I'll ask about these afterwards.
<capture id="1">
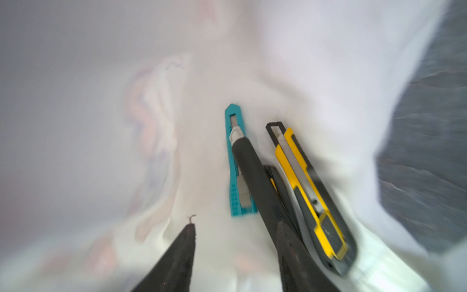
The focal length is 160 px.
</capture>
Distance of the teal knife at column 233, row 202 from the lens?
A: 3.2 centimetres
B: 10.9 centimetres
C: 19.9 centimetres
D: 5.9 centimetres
C: 19.9 centimetres
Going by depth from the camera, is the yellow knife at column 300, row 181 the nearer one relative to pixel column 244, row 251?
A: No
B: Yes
B: Yes
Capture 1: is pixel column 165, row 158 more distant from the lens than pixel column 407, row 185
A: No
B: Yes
B: Yes
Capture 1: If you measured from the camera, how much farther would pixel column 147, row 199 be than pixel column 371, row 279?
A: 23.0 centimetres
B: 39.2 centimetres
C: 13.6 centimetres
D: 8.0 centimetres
C: 13.6 centimetres
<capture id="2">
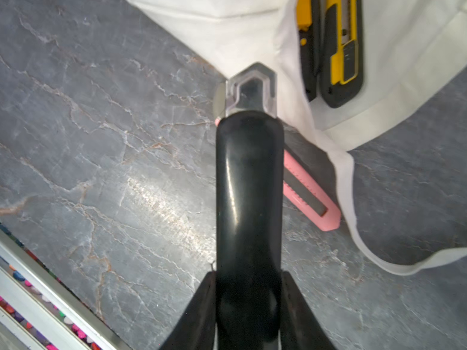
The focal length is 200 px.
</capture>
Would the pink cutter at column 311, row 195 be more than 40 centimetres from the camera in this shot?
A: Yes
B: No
B: No
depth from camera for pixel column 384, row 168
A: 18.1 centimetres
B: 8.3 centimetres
A: 18.1 centimetres
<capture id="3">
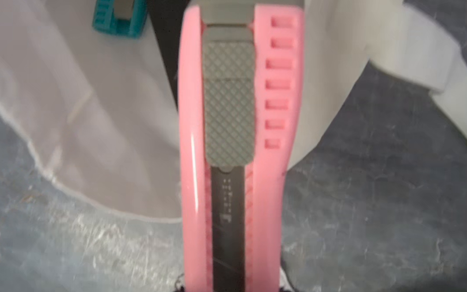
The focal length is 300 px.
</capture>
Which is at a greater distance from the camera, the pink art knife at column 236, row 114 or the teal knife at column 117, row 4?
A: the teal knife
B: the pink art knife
A: the teal knife
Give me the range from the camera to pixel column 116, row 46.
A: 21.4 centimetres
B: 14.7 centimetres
A: 21.4 centimetres
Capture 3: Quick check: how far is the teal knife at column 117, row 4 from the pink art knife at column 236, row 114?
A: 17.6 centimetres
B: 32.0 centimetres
A: 17.6 centimetres
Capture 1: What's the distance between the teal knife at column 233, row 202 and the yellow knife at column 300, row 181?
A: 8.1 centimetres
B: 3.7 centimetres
A: 8.1 centimetres
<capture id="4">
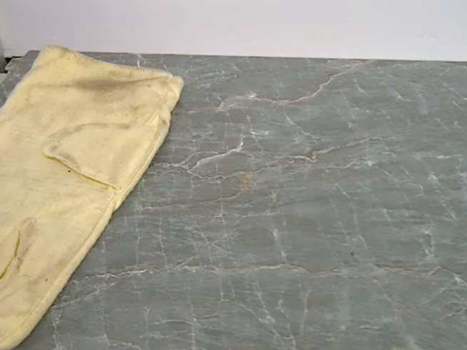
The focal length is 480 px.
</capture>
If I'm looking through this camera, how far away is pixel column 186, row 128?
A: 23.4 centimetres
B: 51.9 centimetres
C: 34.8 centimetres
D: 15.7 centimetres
C: 34.8 centimetres
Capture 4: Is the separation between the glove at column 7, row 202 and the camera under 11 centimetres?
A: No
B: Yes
A: No
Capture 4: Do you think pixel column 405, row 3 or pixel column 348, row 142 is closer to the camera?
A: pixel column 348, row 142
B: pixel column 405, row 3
A: pixel column 348, row 142
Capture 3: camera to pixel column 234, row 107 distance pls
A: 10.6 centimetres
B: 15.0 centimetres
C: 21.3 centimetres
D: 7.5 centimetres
D: 7.5 centimetres
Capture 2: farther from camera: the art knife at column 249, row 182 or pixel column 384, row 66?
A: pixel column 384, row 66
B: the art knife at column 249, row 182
A: pixel column 384, row 66
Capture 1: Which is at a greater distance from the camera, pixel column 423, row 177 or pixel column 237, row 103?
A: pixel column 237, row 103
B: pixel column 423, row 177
A: pixel column 237, row 103
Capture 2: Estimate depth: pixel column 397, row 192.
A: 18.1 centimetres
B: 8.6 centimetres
A: 18.1 centimetres
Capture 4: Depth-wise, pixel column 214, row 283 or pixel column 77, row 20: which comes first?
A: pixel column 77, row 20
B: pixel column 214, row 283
B: pixel column 214, row 283
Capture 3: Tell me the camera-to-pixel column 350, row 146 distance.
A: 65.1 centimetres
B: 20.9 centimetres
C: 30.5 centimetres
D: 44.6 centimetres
B: 20.9 centimetres
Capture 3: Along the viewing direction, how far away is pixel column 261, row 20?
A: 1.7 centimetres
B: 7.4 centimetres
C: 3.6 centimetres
B: 7.4 centimetres
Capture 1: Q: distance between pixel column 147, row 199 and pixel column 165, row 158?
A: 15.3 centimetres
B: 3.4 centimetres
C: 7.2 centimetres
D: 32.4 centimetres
C: 7.2 centimetres
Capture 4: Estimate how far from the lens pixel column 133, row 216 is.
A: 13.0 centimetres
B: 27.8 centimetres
B: 27.8 centimetres
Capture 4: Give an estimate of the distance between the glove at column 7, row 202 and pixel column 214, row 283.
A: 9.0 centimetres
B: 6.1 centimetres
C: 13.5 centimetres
C: 13.5 centimetres
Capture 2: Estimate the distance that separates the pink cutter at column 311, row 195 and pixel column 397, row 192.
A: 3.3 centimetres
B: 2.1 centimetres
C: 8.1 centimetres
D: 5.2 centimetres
C: 8.1 centimetres
